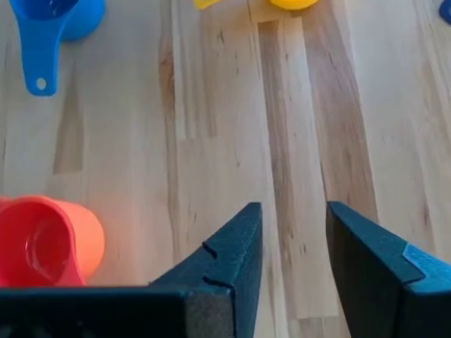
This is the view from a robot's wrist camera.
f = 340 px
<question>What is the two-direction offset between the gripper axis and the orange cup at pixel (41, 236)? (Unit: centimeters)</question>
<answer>21.2 to the left, 11.6 down</answer>
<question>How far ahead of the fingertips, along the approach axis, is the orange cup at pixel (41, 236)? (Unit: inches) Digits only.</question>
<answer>6.3</answer>
